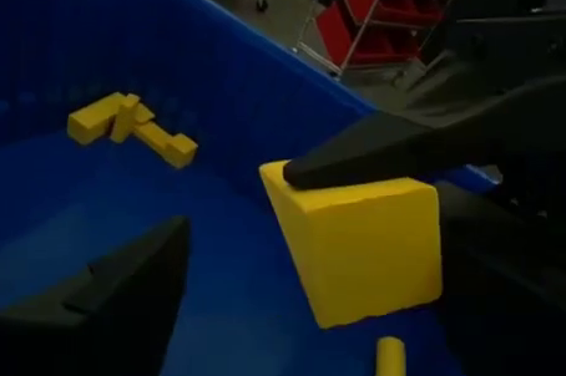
Operator: Numbering the items starting from the image's left edge, which gets number 1, the yellow wedge-shaped block @ column 126, row 111 or the yellow cylinder @ column 389, row 360?
Robot: the yellow wedge-shaped block
Operator: When the yellow cylinder @ column 389, row 360 is spotted after the yellow wedge-shaped block @ column 126, row 111 during a straight side-to-side glance across the photo, toward which side, right or left, is the glance moving?
Robot: right
